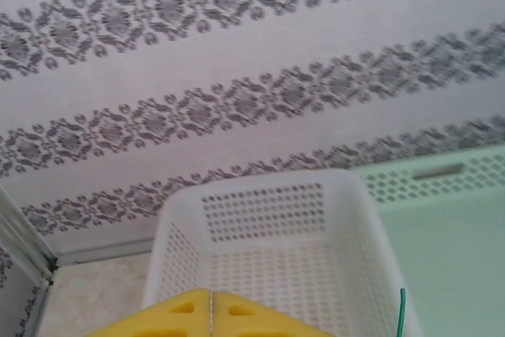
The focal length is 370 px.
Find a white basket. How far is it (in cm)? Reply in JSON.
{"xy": [294, 241], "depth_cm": 53.1}
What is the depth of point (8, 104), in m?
0.460
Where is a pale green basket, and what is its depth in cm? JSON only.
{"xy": [447, 207], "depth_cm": 52.1}
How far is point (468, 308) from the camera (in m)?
0.421
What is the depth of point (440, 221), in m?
0.508
